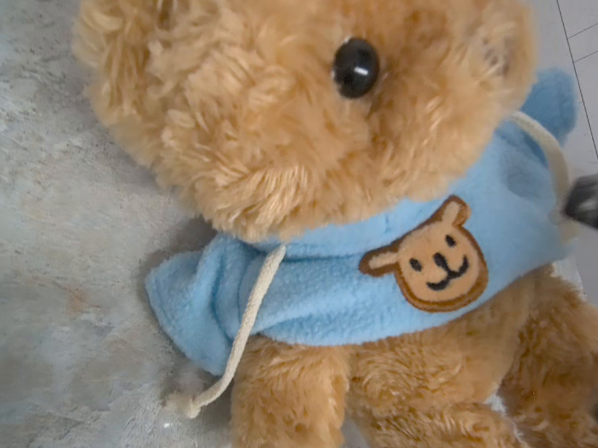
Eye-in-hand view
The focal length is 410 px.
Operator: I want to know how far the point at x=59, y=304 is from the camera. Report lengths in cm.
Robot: Around 14 cm
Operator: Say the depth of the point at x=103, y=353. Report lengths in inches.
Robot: Around 6 in
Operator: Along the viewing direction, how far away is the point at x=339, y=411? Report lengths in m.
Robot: Around 0.15 m
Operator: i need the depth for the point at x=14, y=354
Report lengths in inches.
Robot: Around 5 in
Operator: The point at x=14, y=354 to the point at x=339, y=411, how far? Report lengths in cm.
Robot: Around 11 cm
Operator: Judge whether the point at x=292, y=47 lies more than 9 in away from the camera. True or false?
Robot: False
